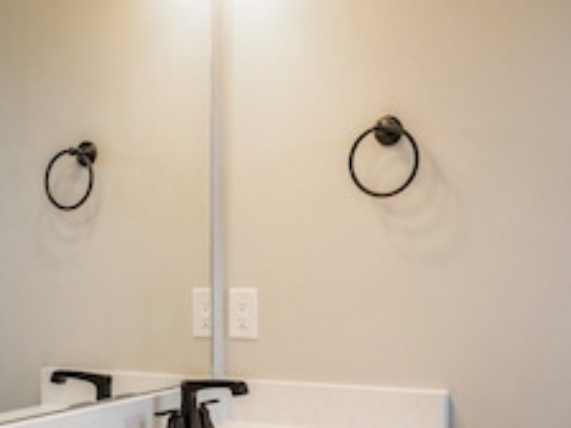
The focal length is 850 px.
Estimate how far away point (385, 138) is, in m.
1.932
